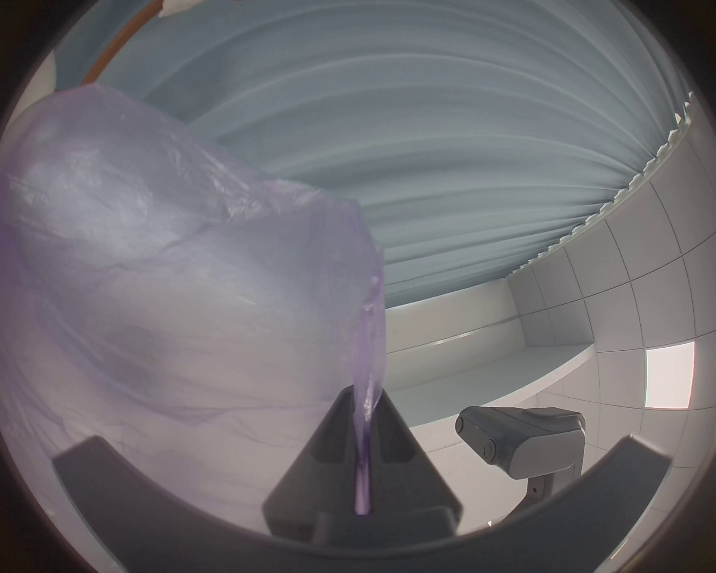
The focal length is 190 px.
What is the distance between the camera and point (250, 157)? Answer in m.
Answer: Around 0.340 m.
